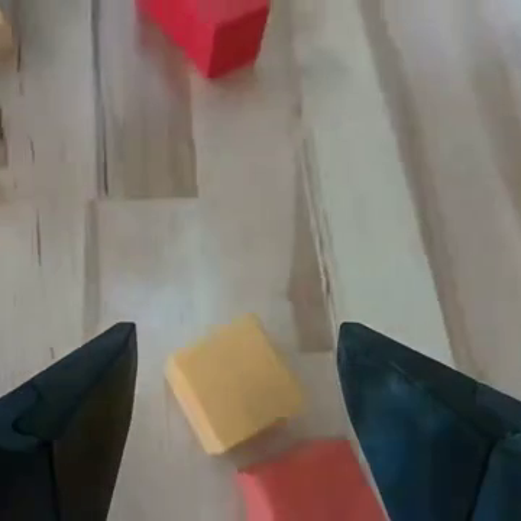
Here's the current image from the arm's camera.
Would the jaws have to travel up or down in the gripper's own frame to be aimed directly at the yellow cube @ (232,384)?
down
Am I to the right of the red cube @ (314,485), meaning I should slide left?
No
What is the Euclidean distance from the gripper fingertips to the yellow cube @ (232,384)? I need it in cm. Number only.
3.0
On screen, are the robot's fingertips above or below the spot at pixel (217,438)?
Above
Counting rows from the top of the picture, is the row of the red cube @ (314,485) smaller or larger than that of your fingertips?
Larger
